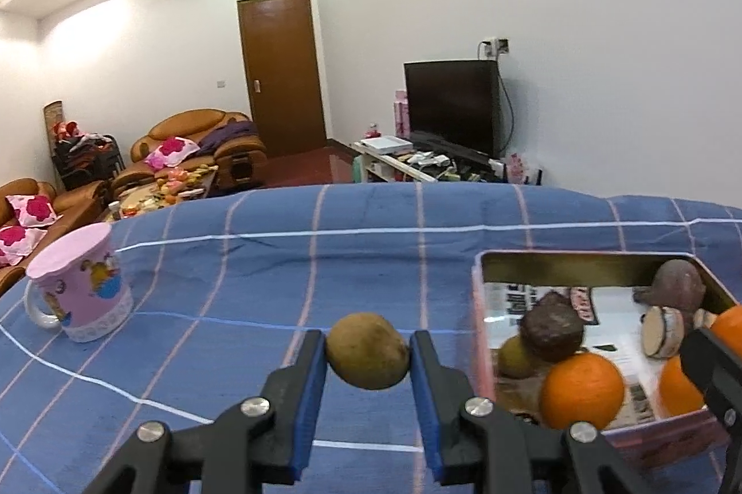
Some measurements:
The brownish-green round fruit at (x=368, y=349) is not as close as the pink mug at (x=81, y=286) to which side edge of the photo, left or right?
Left
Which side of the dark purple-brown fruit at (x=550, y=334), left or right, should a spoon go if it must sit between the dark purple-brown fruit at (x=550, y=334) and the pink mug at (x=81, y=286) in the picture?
Left
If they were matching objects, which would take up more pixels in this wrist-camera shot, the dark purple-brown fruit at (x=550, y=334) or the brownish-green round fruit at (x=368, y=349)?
The brownish-green round fruit
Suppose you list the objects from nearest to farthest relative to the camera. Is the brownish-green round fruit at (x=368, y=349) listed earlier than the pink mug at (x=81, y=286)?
Yes
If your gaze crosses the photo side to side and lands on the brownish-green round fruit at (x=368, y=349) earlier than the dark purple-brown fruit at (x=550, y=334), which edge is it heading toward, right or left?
Right
